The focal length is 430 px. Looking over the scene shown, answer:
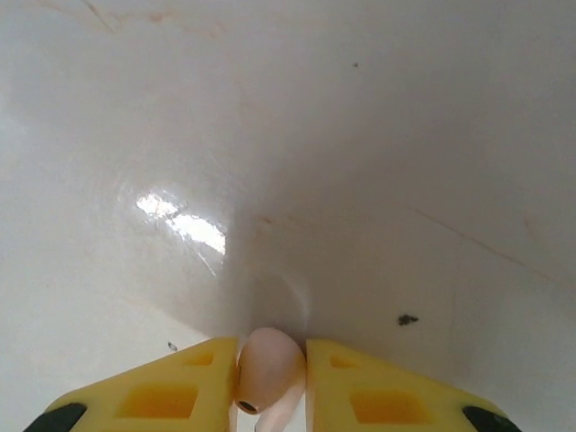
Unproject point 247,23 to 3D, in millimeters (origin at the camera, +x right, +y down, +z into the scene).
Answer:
(-7, -33, 71)

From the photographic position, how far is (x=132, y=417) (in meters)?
0.07

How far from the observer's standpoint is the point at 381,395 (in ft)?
0.23

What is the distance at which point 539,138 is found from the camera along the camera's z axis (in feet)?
0.23

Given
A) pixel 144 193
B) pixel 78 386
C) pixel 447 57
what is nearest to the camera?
pixel 447 57

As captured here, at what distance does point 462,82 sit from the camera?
68 mm

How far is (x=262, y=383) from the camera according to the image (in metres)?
0.08

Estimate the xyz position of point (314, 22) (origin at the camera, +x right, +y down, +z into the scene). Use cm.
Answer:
(0.4, -3.2, 6.9)

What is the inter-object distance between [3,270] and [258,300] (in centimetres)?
6.8

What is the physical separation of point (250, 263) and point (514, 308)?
50 mm

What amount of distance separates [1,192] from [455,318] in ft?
0.34

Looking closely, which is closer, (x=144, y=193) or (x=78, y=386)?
(x=144, y=193)

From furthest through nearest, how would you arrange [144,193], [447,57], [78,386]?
[78,386], [144,193], [447,57]

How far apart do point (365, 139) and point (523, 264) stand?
3.5 cm

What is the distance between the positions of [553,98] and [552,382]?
0.173 feet

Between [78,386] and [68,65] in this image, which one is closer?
[68,65]

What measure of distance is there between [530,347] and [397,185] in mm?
39

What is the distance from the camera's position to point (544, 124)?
6.8 centimetres

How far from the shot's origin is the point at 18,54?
8.3cm

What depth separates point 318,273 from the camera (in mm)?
86

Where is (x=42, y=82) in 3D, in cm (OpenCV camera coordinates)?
(-5.0, -2.7, 8.4)

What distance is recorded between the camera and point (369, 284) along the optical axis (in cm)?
8.4

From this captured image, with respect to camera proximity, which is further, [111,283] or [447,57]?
[111,283]
